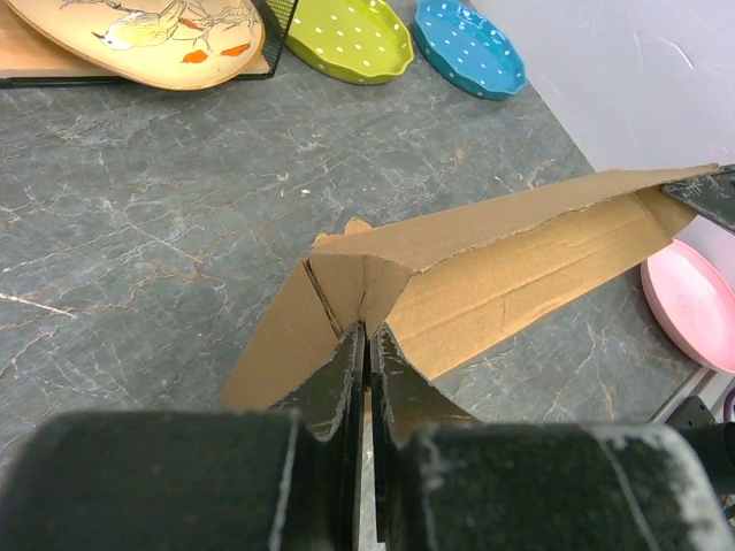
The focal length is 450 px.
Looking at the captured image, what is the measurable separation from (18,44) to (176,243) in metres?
0.19

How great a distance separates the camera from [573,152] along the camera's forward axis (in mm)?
684

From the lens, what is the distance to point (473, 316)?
0.698ft

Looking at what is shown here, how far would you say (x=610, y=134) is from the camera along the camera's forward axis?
2.271 ft

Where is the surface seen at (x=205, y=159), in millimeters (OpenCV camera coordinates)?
(-138, -99, 385)

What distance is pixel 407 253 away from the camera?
5.56 inches

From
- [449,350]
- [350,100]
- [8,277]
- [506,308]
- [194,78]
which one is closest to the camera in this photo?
[449,350]

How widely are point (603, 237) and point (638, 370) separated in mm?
311

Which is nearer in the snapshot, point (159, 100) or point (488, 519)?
point (488, 519)

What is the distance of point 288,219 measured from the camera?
392 mm

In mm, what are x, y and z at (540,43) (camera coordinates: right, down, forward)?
(286, -386, 740)

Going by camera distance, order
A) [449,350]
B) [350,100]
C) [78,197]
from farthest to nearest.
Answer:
[350,100] → [78,197] → [449,350]

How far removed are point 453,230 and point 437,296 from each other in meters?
0.05

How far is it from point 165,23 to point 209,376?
0.32 metres

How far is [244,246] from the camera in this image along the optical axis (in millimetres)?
362

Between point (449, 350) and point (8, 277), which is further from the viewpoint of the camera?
point (8, 277)

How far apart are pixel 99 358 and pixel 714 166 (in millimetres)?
411

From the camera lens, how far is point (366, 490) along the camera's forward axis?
9.1 cm

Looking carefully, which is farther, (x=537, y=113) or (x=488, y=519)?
(x=537, y=113)

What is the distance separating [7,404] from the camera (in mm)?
250

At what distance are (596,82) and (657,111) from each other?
0.10m

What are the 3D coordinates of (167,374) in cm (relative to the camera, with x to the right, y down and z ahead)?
(-13.0, 6.4, 29.3)

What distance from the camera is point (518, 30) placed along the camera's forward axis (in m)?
0.76
